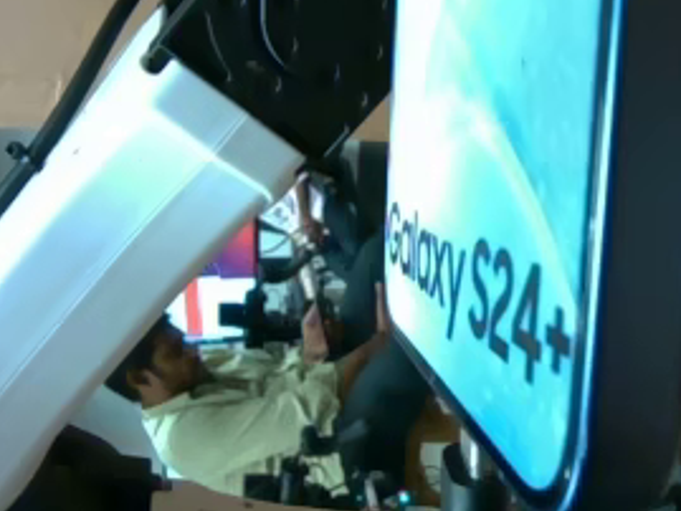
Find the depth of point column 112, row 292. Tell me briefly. Seen from the camera, point column 112, row 292 lies at a depth of 11.6 inches.
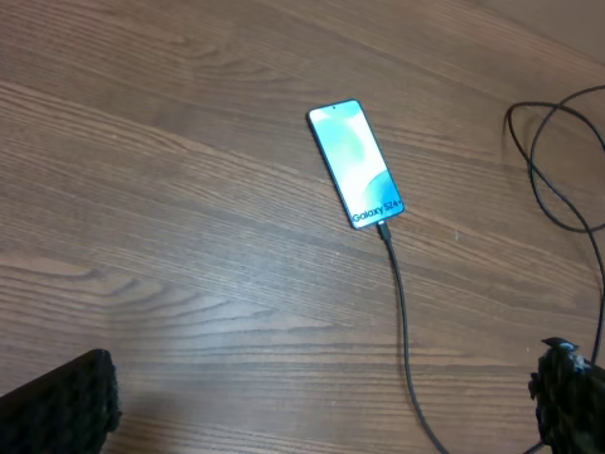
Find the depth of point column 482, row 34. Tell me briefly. Seen from the camera, point column 482, row 34 lies at a depth of 24.5 inches.
